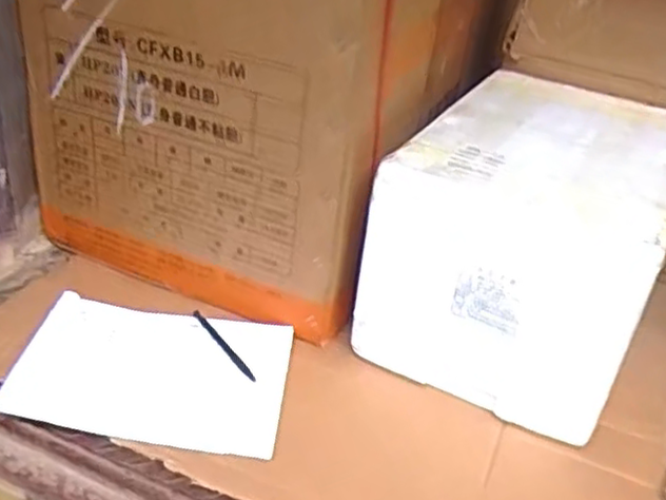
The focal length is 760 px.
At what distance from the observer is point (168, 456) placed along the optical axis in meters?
0.795

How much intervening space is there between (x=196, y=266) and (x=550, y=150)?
460 millimetres

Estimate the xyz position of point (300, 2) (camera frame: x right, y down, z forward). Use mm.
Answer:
(-32, -243, 748)

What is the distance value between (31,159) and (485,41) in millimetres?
730

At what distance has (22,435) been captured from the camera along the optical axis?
0.794 m

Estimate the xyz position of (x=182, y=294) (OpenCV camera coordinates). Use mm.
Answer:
(-204, 61, 1026)

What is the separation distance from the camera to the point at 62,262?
107.5cm

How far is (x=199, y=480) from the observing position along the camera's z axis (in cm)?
77.1

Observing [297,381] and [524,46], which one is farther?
[524,46]

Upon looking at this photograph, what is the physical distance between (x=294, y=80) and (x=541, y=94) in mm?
415

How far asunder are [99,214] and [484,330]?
1.756 feet

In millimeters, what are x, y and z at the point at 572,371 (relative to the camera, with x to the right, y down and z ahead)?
(251, 128, 812)

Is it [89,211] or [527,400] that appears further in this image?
[89,211]

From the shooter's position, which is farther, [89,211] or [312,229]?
[89,211]

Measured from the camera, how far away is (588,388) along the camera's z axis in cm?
81.7

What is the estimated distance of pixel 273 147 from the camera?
852mm

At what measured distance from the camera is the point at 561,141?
0.902m

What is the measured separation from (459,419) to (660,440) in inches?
8.87

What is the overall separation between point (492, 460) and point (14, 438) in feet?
1.681

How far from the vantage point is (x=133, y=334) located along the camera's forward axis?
95.4 centimetres

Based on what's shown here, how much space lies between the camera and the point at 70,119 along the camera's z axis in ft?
3.263

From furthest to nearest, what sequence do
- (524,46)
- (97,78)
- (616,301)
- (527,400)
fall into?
(524,46)
(97,78)
(527,400)
(616,301)

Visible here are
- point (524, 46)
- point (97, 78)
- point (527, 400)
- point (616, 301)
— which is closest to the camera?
point (616, 301)
